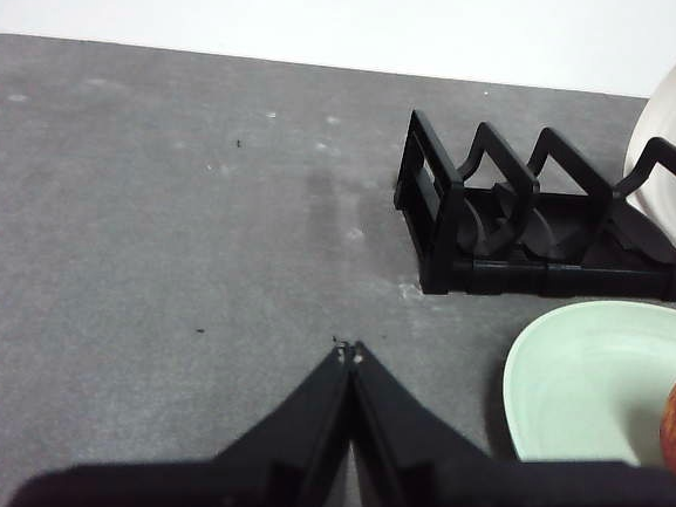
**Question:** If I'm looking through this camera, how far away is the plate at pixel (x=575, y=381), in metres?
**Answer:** 0.28 metres from the camera.

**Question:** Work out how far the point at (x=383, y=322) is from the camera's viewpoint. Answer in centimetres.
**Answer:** Around 31 centimetres.

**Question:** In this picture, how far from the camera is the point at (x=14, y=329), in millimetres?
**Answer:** 275 millimetres or so.

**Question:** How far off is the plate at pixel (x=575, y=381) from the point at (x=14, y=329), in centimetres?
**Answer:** roughly 29 centimetres

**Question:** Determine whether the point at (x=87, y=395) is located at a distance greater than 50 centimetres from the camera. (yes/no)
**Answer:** no

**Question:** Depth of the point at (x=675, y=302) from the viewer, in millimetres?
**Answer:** Roughly 364 millimetres from the viewpoint.

